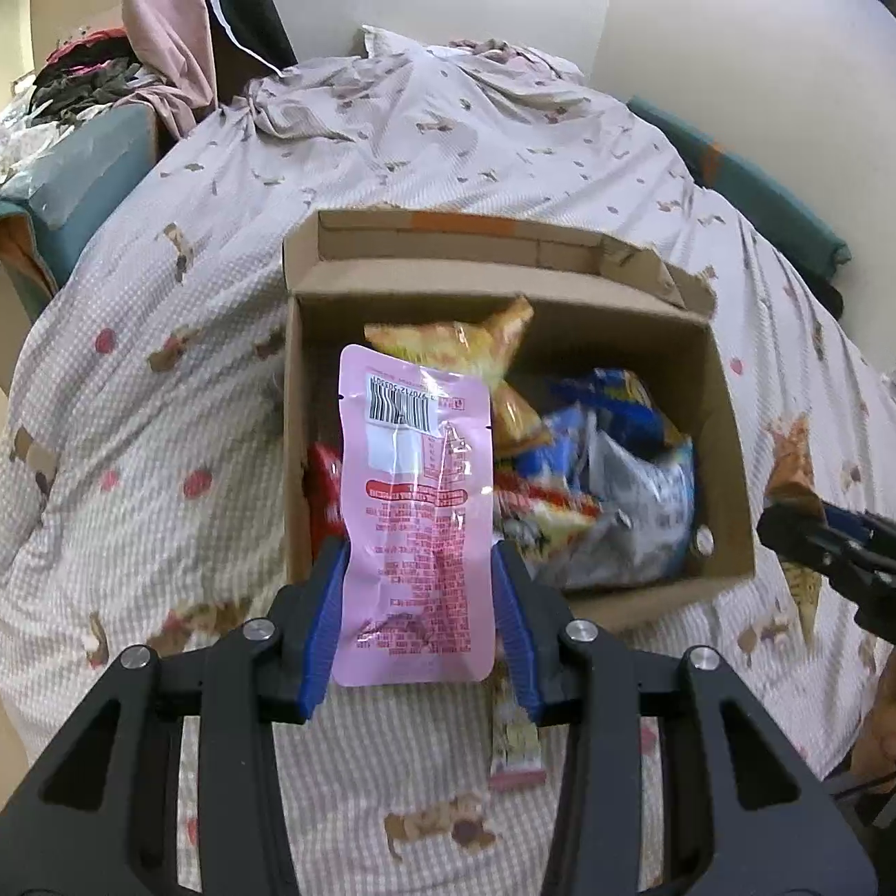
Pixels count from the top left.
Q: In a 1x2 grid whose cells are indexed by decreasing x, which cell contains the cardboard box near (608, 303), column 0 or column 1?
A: column 0
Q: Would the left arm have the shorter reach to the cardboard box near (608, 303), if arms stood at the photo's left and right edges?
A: no
